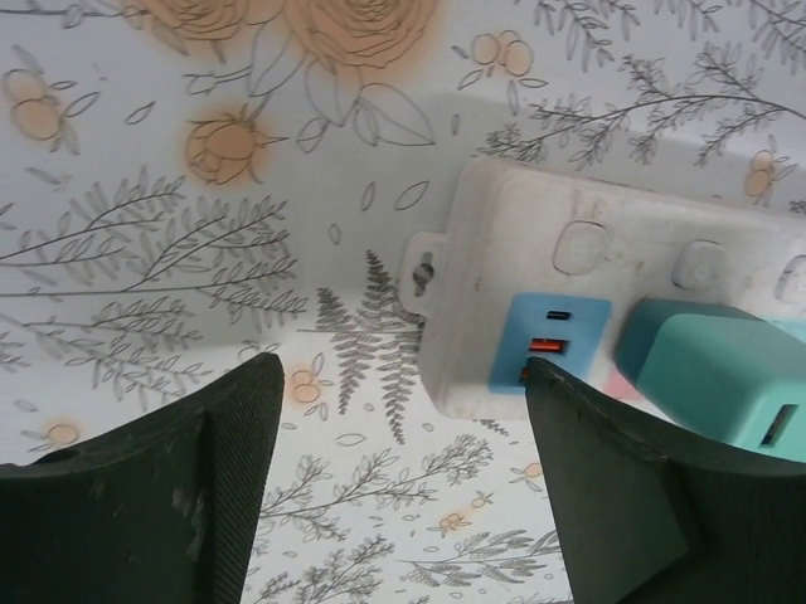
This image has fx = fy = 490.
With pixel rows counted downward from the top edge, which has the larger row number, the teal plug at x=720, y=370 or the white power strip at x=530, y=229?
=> the teal plug
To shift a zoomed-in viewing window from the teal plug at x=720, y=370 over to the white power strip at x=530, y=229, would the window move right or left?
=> left
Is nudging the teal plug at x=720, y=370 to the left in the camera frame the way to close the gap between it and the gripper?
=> yes
